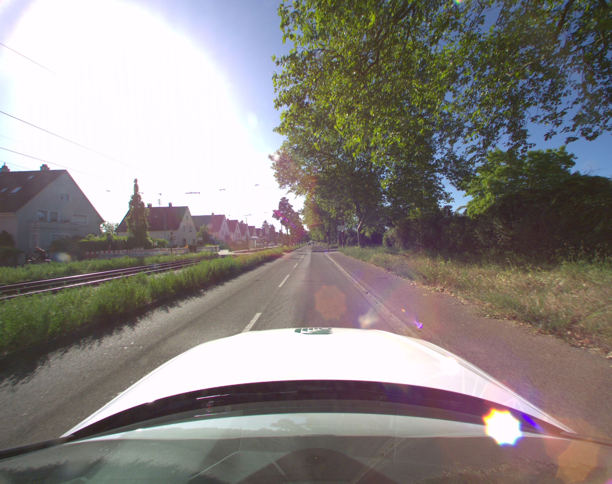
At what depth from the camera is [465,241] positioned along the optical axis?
15015 mm

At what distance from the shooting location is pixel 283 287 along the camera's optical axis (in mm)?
7786

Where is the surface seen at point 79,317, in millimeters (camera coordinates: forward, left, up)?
(4002, 4035, -1333)

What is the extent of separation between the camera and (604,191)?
8594 millimetres

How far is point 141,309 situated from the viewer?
5186 millimetres

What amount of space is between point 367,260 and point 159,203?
59.8 metres

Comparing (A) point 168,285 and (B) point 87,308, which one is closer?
(B) point 87,308

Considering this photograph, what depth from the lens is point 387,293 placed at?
6.27m

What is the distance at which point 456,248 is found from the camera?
15.8 metres

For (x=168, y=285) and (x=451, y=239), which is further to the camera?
(x=451, y=239)

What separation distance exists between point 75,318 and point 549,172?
53.8 meters

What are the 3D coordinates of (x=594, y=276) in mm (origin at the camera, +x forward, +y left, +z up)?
(5028, -6236, -771)

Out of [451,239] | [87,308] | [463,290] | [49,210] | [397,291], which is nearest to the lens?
[87,308]

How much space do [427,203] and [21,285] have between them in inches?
940

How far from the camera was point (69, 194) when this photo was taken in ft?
94.9

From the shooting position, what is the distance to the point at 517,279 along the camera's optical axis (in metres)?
4.84

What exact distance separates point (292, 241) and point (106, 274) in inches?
1805

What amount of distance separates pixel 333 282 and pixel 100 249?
99.1 ft

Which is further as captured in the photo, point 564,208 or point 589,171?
point 589,171

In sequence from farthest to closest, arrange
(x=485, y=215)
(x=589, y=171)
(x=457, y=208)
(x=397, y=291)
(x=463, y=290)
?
1. (x=457, y=208)
2. (x=485, y=215)
3. (x=589, y=171)
4. (x=397, y=291)
5. (x=463, y=290)

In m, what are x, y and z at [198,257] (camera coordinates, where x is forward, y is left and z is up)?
(25.98, 12.68, -1.84)

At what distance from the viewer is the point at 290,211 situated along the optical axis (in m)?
47.5

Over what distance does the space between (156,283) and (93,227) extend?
36554 millimetres
